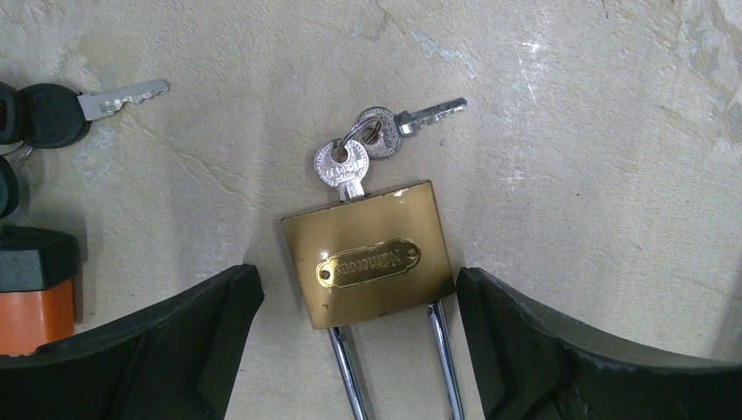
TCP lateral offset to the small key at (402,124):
Right: 0.018 m
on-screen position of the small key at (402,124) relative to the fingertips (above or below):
Above
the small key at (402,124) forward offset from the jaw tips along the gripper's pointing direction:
0.041 m
